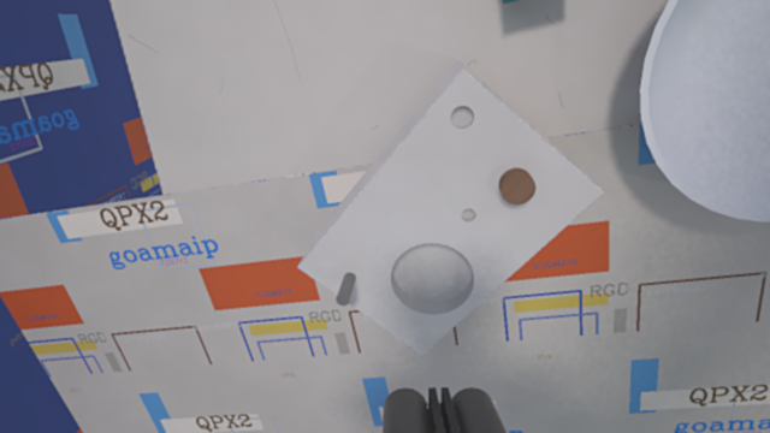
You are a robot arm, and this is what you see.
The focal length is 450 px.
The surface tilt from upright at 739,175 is 42°.
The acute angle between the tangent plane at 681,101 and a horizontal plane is 31°.
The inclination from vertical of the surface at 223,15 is 90°.
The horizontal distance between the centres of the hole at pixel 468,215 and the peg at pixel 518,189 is 1 inch.
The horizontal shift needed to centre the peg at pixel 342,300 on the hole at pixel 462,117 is 4 inches.
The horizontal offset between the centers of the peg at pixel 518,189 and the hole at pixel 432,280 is 2 inches.
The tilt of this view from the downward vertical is 25°.
